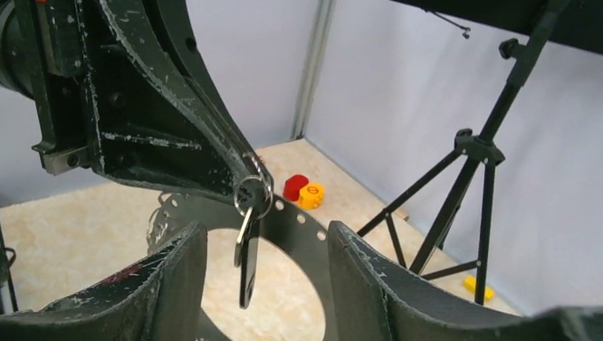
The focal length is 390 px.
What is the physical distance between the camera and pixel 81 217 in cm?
67.2

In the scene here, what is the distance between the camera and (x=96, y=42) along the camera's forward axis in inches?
6.14

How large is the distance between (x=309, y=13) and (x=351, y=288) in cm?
90.4

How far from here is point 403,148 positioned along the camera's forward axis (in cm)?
86.6

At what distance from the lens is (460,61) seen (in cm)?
73.1

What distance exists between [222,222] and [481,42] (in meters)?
0.660

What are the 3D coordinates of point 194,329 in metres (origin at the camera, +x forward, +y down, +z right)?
(0.120, 0.050, -0.034)

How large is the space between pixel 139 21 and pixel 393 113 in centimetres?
75.8

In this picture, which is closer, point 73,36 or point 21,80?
point 73,36

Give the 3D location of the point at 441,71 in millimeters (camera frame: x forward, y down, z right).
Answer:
(763, -188, 265)

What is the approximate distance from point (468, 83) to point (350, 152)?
332 mm

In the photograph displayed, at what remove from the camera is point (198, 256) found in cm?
12.5

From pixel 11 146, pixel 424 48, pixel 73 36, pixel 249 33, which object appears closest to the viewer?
pixel 73 36

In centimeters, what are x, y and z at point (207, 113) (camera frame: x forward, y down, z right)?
(16.7, -2.5, -4.1)

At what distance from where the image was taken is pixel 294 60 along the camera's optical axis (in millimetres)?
969

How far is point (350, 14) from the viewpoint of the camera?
35.02 inches

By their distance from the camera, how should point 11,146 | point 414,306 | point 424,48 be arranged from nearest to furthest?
point 414,306
point 11,146
point 424,48

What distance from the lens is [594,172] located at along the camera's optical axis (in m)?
0.610

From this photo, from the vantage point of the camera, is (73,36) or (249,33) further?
(249,33)

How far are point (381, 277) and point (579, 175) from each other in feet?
2.201

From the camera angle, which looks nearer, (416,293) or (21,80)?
(416,293)

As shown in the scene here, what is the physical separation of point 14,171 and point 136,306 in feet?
2.632

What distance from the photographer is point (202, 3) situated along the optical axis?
2.439ft
